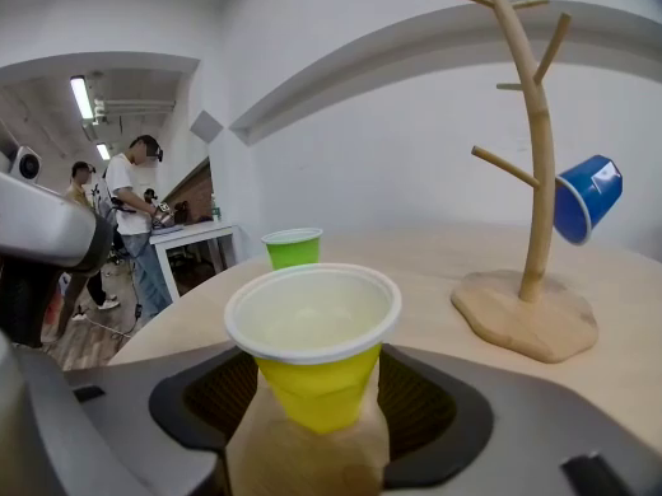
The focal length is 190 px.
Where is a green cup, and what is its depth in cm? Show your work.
Location: (294, 249)
Endpoints: (268, 251), (318, 243)
Size in pixels = √((318 - 268)² + (251 - 243)²) = 51 px
Real size ≈ 5.7 cm
Depth = focal length × real size / size in pixels = 190 × 5.7 / 51 = 21.2 cm
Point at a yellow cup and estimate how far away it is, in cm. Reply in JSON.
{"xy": [313, 364], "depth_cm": 5.7}
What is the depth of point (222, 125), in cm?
123.4
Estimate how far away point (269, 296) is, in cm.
9.8
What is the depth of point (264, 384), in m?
0.123
